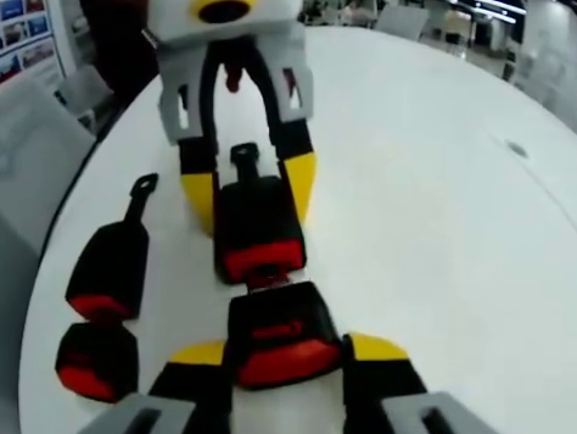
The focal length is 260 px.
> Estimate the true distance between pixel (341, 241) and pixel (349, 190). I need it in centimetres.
5.3
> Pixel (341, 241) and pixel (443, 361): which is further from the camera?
pixel (341, 241)
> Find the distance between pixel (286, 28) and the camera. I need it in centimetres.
11.9
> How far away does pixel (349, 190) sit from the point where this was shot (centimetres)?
20.5
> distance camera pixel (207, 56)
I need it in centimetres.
12.8
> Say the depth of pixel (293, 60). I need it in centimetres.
13.5
